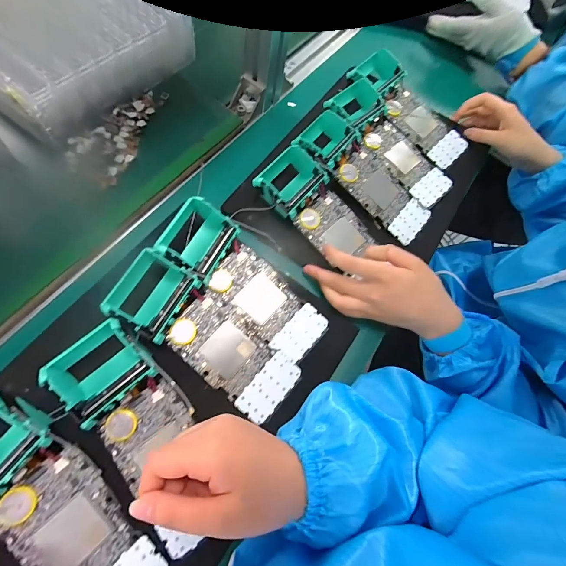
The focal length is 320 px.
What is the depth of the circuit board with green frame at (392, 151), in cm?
43.2
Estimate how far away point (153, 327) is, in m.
0.293
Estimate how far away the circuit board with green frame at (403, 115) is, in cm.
46.4
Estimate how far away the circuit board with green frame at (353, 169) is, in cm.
40.6
